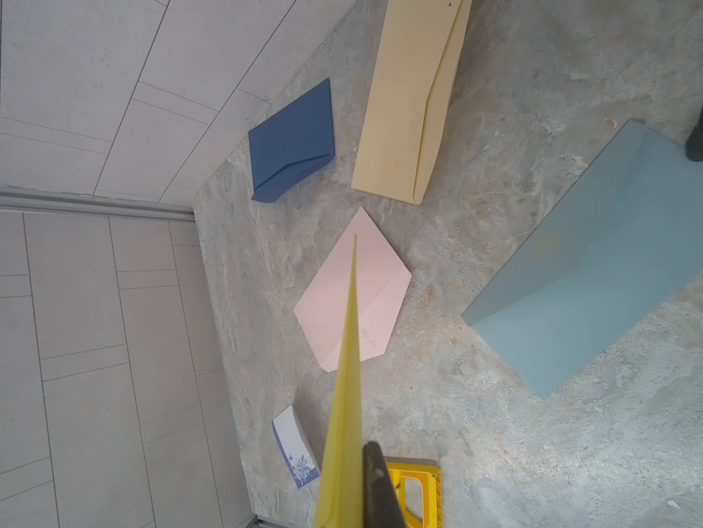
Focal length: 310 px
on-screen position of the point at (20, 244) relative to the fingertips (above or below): above
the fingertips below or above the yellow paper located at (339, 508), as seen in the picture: above
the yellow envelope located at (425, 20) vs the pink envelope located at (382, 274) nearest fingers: the pink envelope
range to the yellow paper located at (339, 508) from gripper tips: 3 cm
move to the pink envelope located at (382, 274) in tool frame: right by 3 cm; down by 10 cm; forward by 33 cm
